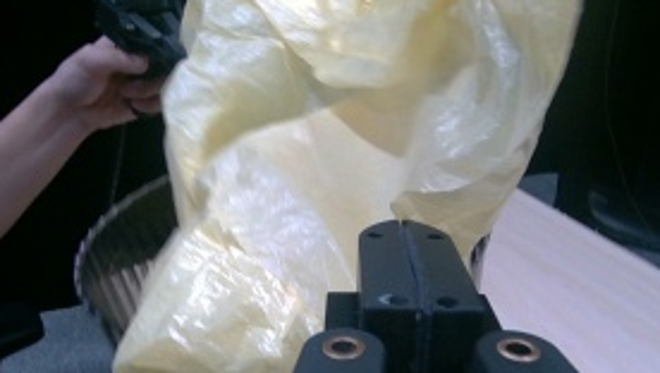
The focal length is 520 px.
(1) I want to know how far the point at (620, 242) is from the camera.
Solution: I'd say 178.8 cm.
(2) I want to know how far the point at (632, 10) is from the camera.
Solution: I'd say 152.9 cm.
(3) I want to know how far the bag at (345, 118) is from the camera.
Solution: I'd say 19.4 cm.
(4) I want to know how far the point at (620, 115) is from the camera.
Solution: I'd say 167.0 cm.
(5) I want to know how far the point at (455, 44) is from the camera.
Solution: I'd say 18.5 cm.
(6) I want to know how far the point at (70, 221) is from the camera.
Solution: I'd say 141.3 cm.
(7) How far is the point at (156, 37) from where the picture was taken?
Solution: Maybe 42.6 cm.
